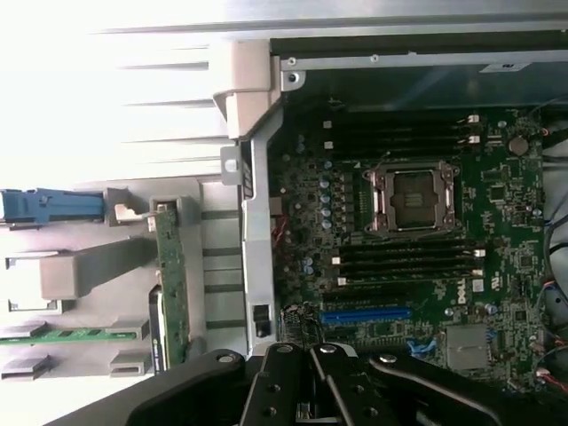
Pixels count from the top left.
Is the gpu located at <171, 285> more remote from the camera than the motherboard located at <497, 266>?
no

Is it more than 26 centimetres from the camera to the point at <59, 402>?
yes

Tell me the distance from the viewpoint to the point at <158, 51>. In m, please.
0.368 metres

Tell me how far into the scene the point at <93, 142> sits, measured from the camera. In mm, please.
370 millimetres

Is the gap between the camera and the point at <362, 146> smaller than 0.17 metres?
no

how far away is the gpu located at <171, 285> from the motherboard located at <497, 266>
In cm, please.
33.2 centimetres

